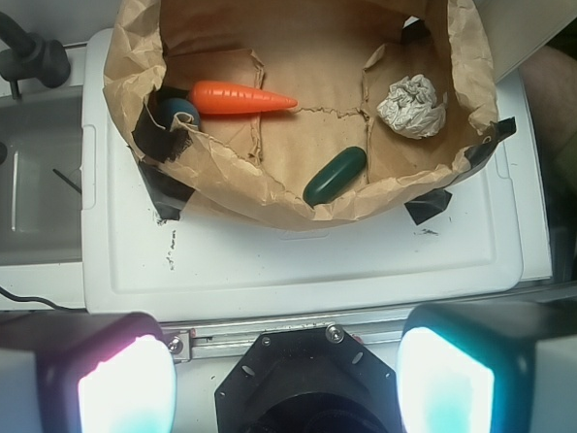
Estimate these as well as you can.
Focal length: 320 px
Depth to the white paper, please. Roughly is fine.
280mm
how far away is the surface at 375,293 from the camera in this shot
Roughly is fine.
295mm
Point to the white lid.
296,259
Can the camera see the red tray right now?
no
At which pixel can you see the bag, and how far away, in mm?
258,192, 171mm
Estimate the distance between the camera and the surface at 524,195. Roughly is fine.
314mm
